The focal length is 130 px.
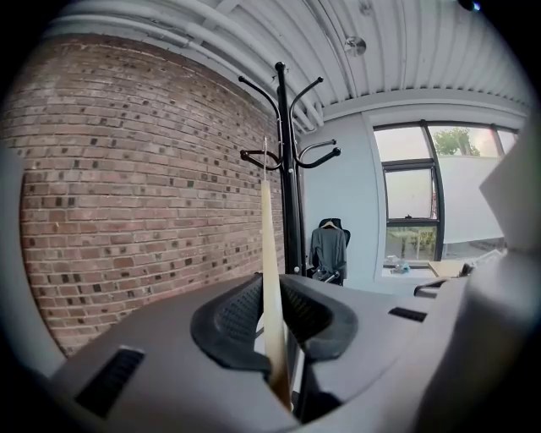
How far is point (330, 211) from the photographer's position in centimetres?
178.1

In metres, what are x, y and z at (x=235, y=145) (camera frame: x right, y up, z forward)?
(-0.287, 0.568, 0.949)

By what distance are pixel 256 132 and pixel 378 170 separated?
1630mm

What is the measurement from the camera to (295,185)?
31.1 centimetres

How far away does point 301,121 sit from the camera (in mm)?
1544

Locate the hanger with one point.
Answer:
(268, 254)

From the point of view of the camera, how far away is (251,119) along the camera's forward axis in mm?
1089

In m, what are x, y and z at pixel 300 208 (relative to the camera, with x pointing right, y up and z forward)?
(0.074, 0.017, 0.310)

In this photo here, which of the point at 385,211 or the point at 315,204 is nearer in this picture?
the point at 385,211

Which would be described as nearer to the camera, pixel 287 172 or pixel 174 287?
pixel 287 172

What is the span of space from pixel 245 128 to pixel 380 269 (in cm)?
233.1

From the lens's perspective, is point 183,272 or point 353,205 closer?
point 183,272

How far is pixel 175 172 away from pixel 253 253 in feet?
2.795

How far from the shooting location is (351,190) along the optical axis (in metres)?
1.600

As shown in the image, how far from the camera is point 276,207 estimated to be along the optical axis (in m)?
1.392

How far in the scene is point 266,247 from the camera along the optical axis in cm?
11.2

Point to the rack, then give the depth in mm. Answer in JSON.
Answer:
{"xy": [289, 186], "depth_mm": 310}

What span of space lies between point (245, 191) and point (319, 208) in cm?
127.8

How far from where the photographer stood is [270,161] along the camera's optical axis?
4.316 ft
